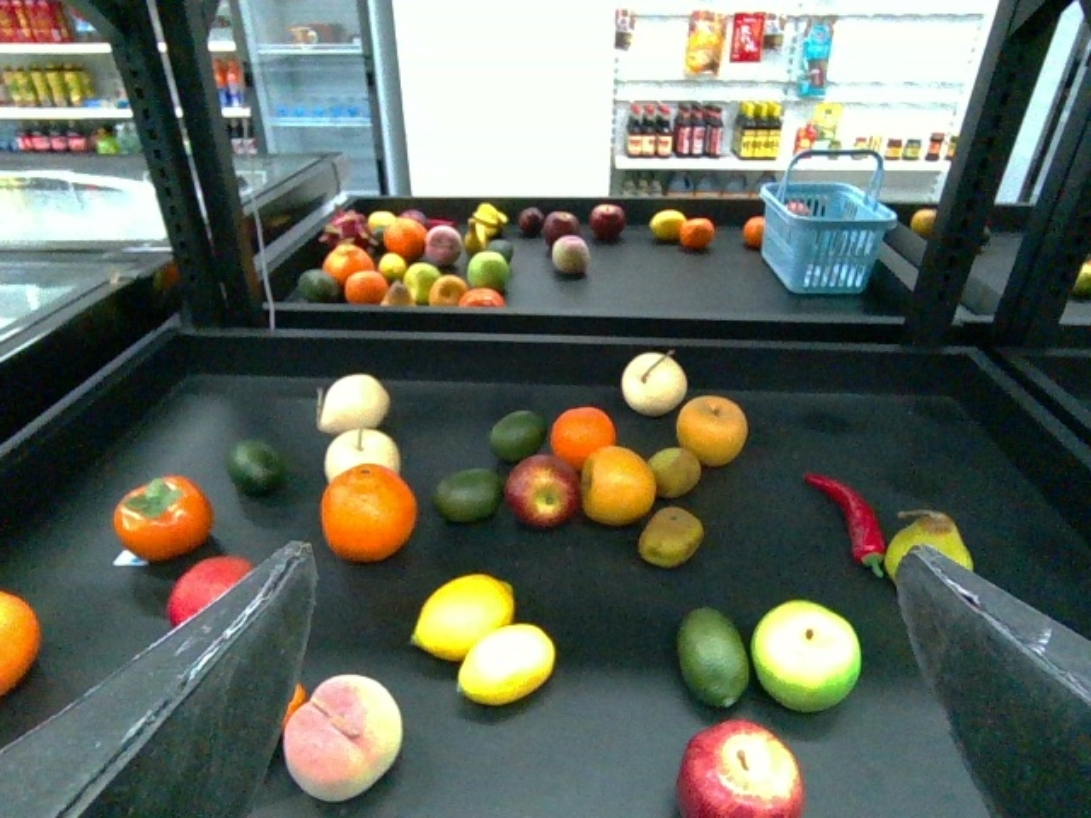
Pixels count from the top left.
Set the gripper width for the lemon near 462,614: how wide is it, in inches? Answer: approximately 2.4in
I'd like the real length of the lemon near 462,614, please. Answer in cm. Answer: approximately 9.3cm
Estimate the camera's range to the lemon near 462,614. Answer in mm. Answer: approximately 591mm
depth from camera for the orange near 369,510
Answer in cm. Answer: approximately 66.2cm
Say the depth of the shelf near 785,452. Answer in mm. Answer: approximately 872mm
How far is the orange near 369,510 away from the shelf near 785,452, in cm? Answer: approximately 52.6cm
